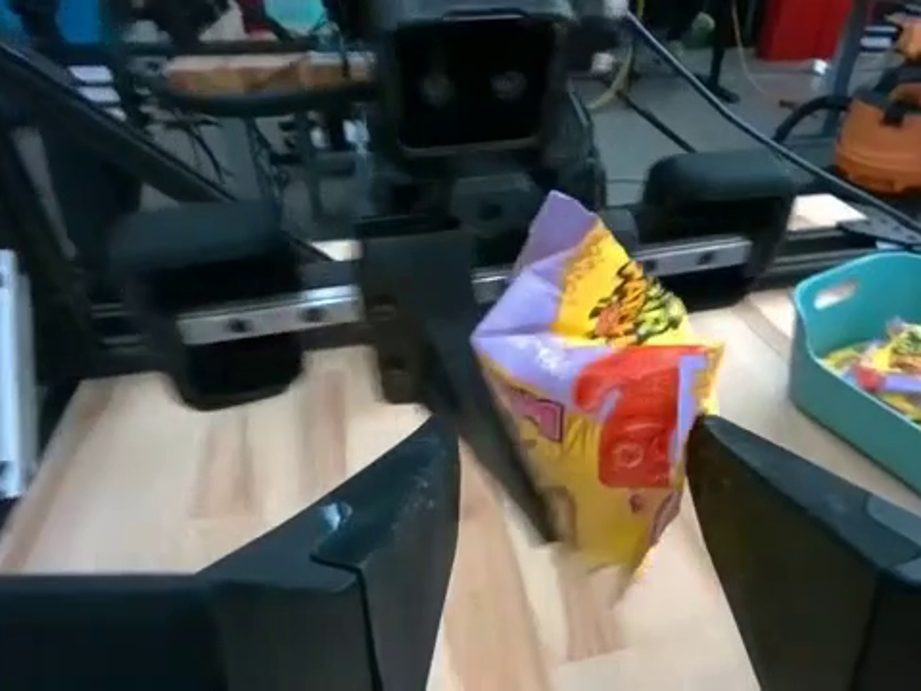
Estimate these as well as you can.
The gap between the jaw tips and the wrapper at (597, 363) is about 0.020 m.
